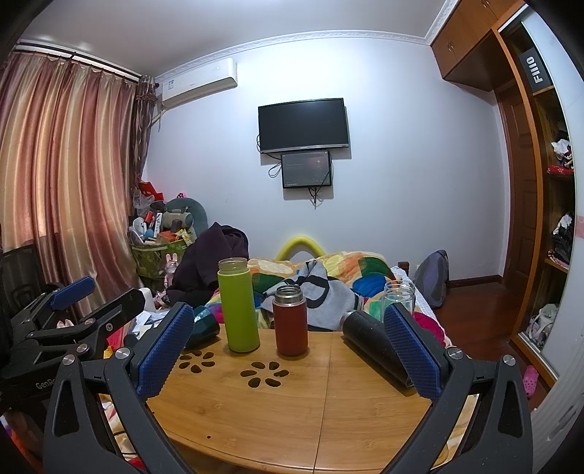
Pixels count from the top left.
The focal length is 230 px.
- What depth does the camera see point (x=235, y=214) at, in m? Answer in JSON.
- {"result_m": 2.02}
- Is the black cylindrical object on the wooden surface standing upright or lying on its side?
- The black cylindrical object is lying on its side.
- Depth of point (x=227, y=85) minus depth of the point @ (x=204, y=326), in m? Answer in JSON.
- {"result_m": 1.34}
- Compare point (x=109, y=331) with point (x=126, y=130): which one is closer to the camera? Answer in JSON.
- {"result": "point (x=109, y=331)"}
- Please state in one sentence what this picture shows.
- The picture shows a robotic gripper facing a wooden tabletop with several containers in a cluttered, furnished room.
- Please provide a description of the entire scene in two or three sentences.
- A robotic gripper with two black and blue fingers is positioned in front of a wooden surface decorated with dark paw prints, on which stand a tall green container and a shorter reddish-brown one, with a black cylindrical object nearby. Behind the surface are colourful fabrics and assorted belongings. The room has pale walls with two dark screens and an air conditioner, long curtains on the left, and wooden shelving on the right.
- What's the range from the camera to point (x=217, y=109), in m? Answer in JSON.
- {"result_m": 1.85}
